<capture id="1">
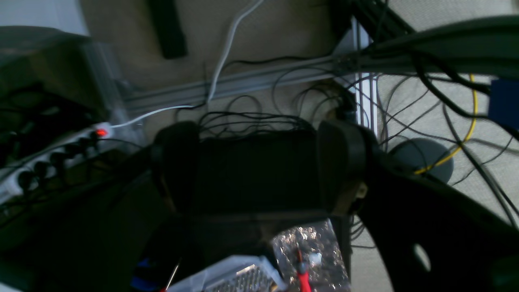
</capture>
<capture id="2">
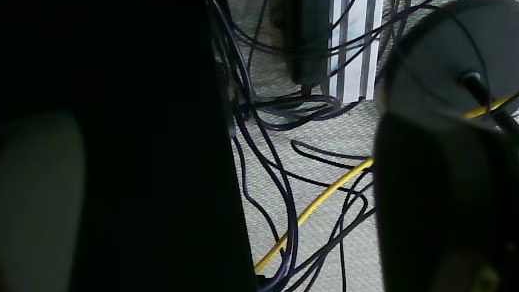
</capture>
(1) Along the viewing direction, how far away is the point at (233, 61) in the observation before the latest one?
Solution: 19.3 inches
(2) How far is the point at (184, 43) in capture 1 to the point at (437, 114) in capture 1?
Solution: 27.4 inches
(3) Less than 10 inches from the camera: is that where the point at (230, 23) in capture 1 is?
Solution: no
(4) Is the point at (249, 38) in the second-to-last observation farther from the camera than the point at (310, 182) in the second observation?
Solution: no
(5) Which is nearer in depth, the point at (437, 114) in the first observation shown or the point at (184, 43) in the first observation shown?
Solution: the point at (184, 43) in the first observation shown
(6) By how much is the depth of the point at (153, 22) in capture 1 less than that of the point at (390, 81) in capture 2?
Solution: 12.6 inches
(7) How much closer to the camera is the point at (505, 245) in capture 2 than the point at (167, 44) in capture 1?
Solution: 16.6 inches
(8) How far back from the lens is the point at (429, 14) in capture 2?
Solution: 29.9 inches
